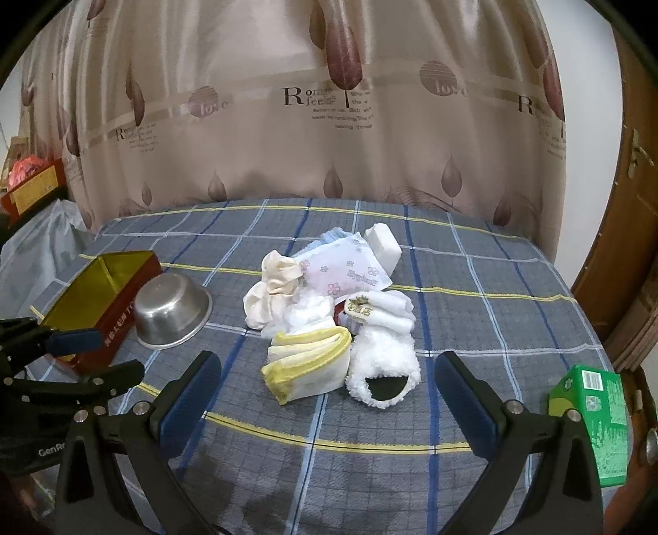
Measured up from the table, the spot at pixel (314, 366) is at 6 centimeters.
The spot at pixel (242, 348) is 0 centimeters above the table.
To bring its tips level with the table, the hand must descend 11 centimeters.
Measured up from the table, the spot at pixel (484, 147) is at 18 centimeters.
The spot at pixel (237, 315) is 0 centimeters above the table.
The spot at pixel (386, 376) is 3 centimeters above the table.
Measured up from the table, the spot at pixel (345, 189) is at 4 centimeters.
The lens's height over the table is 22 centimeters.
